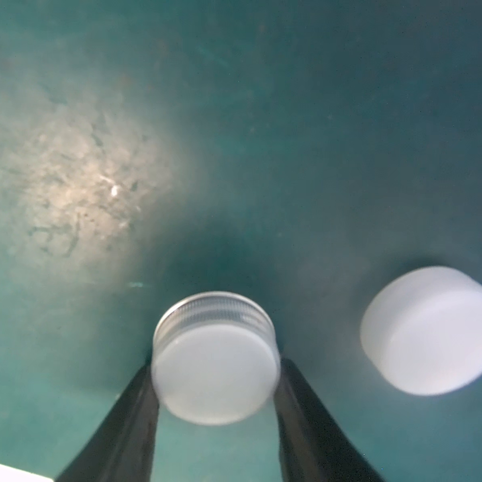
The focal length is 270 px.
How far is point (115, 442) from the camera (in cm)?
6.1
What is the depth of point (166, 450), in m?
0.105
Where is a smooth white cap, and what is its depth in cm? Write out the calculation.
Pixel: (434, 329)
Opposite edges: (396, 278), (473, 381)
Size in pixels = √((473 − 396)² + (381 − 278)²) = 129 px
Actual size ≈ 3.8 cm
Distance = focal length × actual size / size in pixels = 270 × 3.8 / 129 = 8.0 cm
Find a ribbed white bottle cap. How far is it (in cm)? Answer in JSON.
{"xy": [215, 367], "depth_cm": 7.8}
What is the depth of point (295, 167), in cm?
7.0
